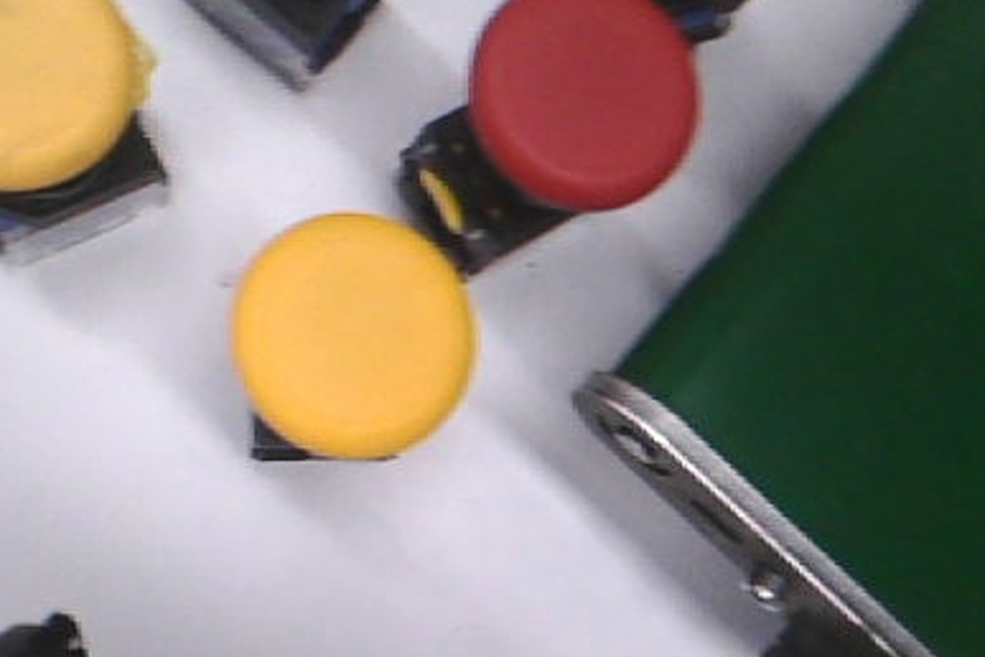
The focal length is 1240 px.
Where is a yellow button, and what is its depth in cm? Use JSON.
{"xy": [357, 339], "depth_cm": 19.1}
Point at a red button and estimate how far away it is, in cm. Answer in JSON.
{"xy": [584, 90], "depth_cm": 20.1}
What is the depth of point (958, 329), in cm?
21.5
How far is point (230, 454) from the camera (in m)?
0.261
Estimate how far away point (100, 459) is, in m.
0.257
